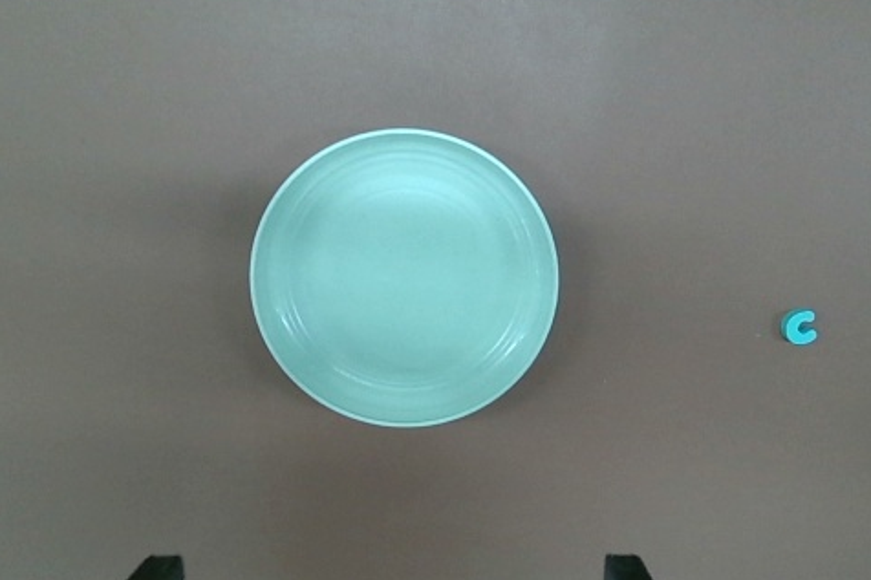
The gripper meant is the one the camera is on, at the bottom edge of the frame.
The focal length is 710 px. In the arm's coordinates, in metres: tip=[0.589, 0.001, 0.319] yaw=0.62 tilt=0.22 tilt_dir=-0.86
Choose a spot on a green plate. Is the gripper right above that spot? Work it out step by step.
Green plate: at (405, 268)
Spot straight below the gripper: (414, 248)
Error right in the picture: about -0.007 m
Error up in the picture: about -0.013 m
Picture right, in the arm's axes = (cos(yaw), sin(yaw)) = (cos(0.62), sin(0.62)) = (0.814, 0.581)
Picture up, in the arm's axes = (-sin(yaw), cos(yaw)) = (-0.581, 0.814)
Move = error right * picture right + error up * picture up = -0.007 * (0.814, 0.581) + (-0.013) * (-0.581, 0.814) = (0.002, -0.015) m
Target = tip + move = (0.589, 0.001) + (0.002, -0.015) = (0.591, -0.014) m
Distance to move = sqrt(0.002^2 + (-0.015)^2) = 0.015 m
Lined up (within 0.02 m)? 0.015 < 0.02, so yes
